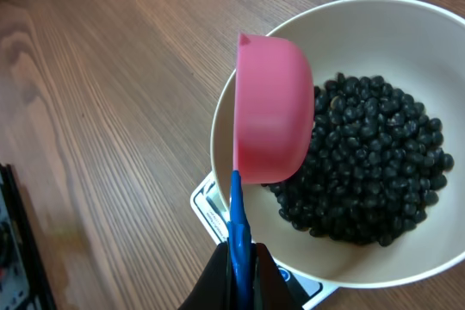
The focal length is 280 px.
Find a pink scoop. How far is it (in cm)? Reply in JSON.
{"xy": [274, 90], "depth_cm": 12.5}
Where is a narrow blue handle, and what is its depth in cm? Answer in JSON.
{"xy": [238, 225], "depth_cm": 8.1}
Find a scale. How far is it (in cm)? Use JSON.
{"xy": [310, 291], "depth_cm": 22.4}
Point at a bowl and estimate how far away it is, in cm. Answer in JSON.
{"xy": [402, 40], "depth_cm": 17.4}
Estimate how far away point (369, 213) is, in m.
0.179
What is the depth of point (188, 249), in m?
0.302
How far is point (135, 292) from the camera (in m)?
0.322
